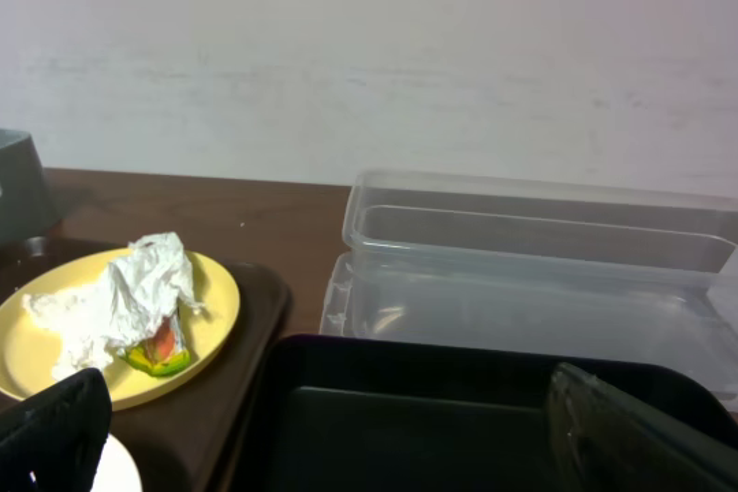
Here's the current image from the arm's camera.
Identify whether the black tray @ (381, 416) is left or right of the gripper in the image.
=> right
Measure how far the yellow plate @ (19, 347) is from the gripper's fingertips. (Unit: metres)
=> 0.320
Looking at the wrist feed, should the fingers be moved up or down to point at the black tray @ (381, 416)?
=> down
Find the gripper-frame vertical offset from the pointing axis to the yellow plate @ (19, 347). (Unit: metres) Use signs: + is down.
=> 0.133
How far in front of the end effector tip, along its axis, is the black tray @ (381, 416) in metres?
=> 0.146
